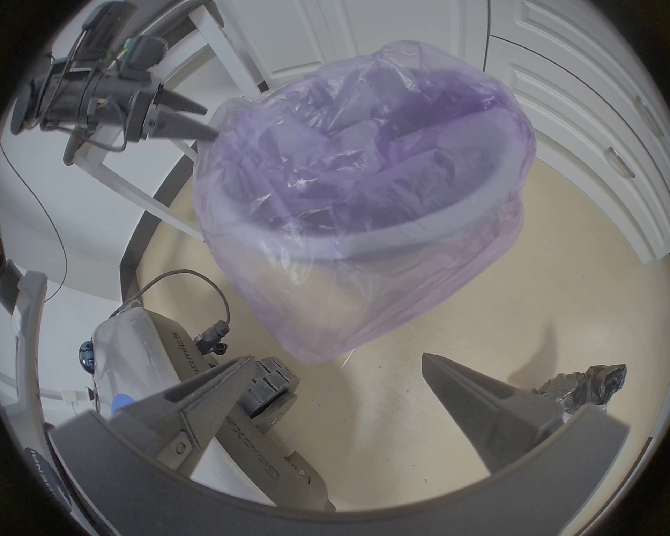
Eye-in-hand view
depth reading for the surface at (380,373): 25.7 cm
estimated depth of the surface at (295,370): 29.5 cm
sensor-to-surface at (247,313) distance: 34.7 cm
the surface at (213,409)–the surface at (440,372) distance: 9.8 cm
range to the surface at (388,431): 22.2 cm
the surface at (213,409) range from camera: 4.8 cm
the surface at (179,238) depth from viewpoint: 52.6 cm
